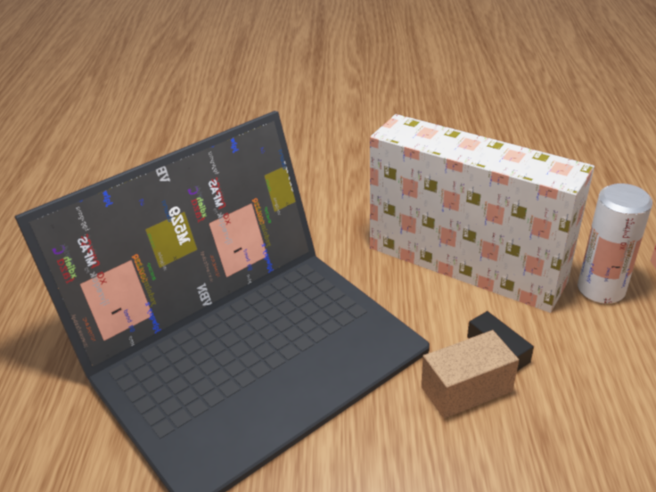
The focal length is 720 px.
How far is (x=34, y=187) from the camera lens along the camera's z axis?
1058mm

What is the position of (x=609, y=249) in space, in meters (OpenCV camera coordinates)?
(0.301, 0.003, 0.774)

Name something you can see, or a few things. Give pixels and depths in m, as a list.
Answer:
- box (468, 373): 0.687 m
- can (614, 242): 0.766 m
- laptop (211, 308): 0.819 m

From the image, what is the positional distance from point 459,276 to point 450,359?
178mm

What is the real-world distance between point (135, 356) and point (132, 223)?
144 millimetres

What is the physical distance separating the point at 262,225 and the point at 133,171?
16.9 centimetres

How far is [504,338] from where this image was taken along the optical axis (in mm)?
752

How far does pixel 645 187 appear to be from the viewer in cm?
100.1

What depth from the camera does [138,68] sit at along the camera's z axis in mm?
1370

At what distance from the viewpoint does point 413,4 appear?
157.7 cm

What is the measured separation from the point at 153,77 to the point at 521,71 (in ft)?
2.203

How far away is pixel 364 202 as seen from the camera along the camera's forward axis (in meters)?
0.997

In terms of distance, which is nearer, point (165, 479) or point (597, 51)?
point (165, 479)

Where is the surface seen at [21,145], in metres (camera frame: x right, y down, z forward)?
(-0.491, -0.161, 1.155)

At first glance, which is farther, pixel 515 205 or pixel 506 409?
pixel 515 205

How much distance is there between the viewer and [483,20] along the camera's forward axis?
149.1 cm

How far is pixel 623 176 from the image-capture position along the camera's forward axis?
1024 millimetres
